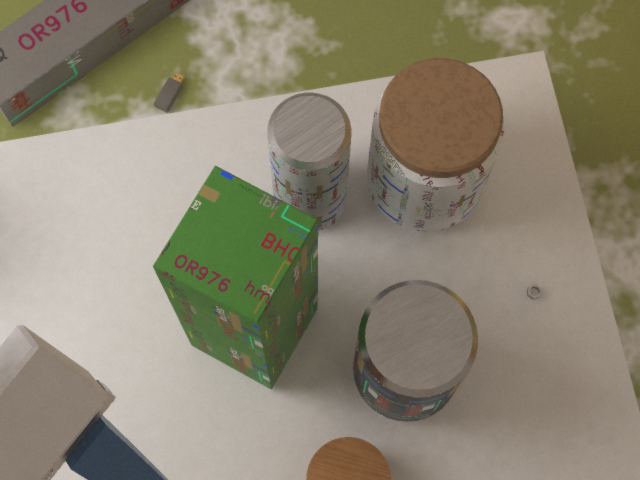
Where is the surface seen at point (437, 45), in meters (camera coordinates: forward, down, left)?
(0.894, -0.150, -0.090)

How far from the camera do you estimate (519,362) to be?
820 millimetres

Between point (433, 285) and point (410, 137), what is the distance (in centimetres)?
9.6

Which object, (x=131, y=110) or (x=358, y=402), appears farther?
(x=131, y=110)

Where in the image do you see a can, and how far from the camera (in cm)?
(413,349), 71.1 cm

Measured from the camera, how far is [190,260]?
2.055 ft

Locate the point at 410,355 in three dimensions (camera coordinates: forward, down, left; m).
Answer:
(0.710, 0.071, -0.055)

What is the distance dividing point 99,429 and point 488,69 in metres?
0.517

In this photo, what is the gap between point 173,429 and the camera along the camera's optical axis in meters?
0.805

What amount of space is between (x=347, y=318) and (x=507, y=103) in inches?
8.14

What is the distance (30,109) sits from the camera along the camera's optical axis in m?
0.869

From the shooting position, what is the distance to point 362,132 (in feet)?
2.859

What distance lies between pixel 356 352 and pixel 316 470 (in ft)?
0.276

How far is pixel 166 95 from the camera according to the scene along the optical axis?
873mm

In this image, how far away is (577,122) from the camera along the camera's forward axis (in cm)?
87.6

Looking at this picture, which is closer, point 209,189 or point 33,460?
point 33,460

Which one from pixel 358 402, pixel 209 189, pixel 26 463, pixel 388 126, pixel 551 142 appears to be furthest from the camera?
pixel 551 142

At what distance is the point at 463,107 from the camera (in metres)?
0.746
